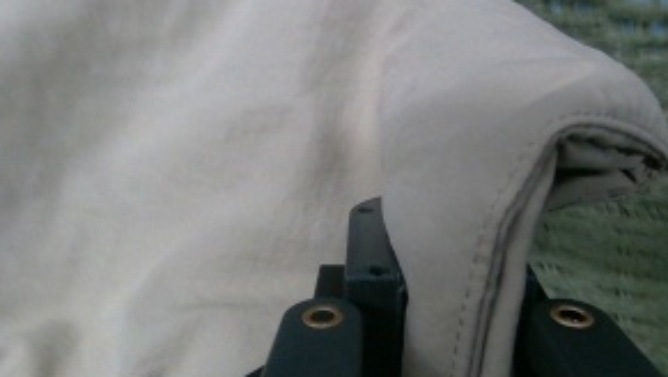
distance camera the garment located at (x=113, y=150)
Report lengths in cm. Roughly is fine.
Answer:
16 cm
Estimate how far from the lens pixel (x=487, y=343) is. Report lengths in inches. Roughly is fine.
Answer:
3 in
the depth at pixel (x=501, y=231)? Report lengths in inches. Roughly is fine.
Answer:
3 in
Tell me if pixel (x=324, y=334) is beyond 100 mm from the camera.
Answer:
no
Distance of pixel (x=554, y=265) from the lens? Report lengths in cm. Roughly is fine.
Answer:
20 cm
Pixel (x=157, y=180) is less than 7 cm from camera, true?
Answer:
no
